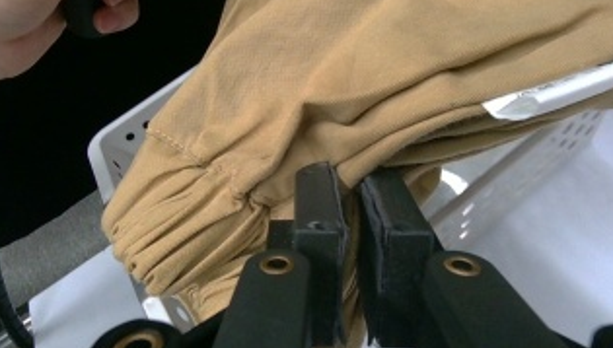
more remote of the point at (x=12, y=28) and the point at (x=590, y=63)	the point at (x=12, y=28)
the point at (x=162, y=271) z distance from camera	12.3 cm
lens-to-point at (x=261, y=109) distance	11.5 cm
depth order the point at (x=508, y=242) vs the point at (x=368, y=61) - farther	the point at (x=508, y=242)
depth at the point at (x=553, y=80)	8.8 cm
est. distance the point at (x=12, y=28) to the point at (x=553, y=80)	20.2 cm
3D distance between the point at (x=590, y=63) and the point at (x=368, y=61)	4.6 cm
